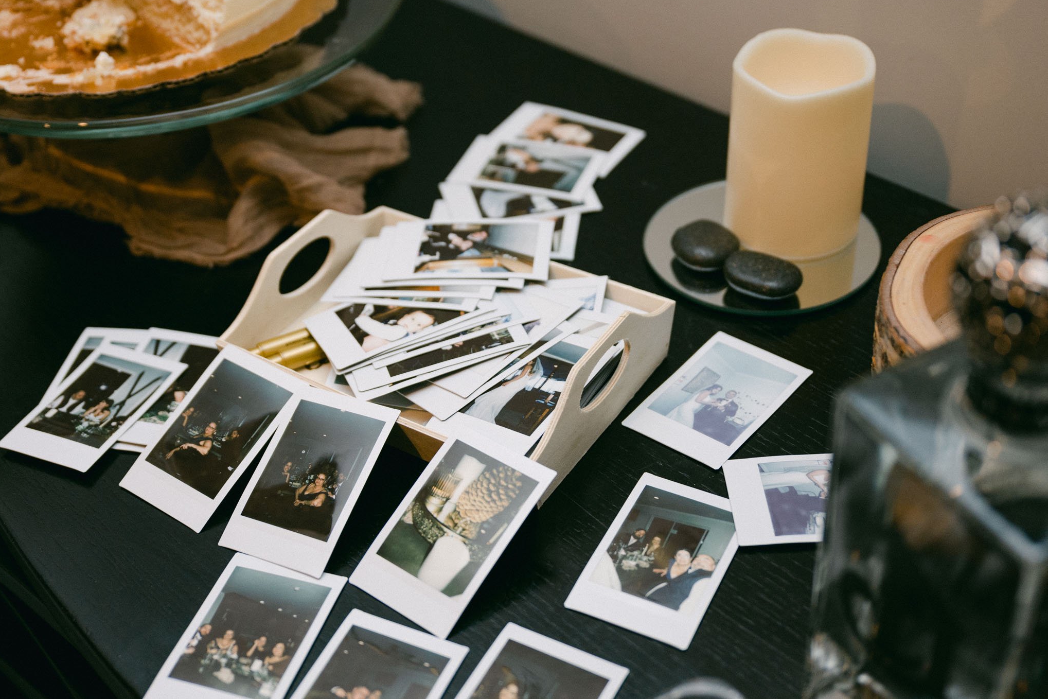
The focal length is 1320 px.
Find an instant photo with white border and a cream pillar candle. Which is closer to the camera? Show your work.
Instant photo with white border: at (412, 586), depth ≈ 60.2 cm
Cream pillar candle: at (799, 141), depth ≈ 67.9 cm
Depths: 60.2 < 67.9
Answer: instant photo with white border
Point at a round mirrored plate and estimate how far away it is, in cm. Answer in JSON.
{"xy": [714, 286], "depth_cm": 74.6}
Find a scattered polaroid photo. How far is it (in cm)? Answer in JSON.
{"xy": [450, 531], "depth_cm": 60.7}
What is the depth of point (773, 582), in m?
0.598
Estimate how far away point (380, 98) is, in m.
0.915
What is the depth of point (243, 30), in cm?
78.1
